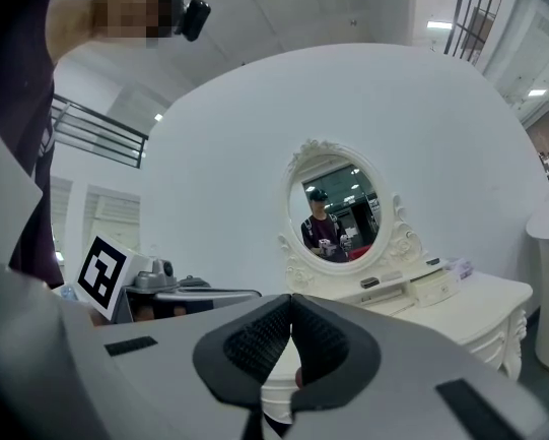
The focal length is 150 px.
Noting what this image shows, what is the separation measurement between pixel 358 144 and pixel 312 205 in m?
0.411

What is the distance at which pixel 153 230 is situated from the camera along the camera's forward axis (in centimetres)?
147.3

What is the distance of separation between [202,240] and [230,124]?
91.6cm

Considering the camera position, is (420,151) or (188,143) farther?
(188,143)

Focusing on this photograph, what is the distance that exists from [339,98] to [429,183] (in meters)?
0.720

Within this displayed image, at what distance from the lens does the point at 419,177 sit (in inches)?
20.94

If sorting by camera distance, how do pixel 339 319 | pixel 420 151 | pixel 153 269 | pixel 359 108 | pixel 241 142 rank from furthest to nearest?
pixel 241 142 > pixel 359 108 > pixel 420 151 > pixel 153 269 > pixel 339 319

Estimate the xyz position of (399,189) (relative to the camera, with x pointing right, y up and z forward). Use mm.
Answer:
(580, 145, 574)

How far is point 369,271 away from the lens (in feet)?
1.944

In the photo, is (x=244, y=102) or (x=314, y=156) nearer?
(x=314, y=156)

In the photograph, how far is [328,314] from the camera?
0.252 feet

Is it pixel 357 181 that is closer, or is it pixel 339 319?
pixel 339 319

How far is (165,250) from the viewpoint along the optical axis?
1309 millimetres

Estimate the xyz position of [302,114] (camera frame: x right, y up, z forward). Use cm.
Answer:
(16.3, 65.6, 82.6)

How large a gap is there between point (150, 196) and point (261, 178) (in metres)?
1.593

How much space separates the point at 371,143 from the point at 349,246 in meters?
0.545

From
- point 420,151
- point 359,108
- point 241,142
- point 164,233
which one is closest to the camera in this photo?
point 420,151

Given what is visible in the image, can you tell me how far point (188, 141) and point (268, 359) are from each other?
70.16 inches

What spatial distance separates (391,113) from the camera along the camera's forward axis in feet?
1.997

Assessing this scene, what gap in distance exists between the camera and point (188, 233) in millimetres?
1160

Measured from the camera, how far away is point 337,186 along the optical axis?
29.52 inches

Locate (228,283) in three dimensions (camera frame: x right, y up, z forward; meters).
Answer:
(-0.295, -0.398, 0.929)

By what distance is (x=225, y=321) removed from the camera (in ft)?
0.219
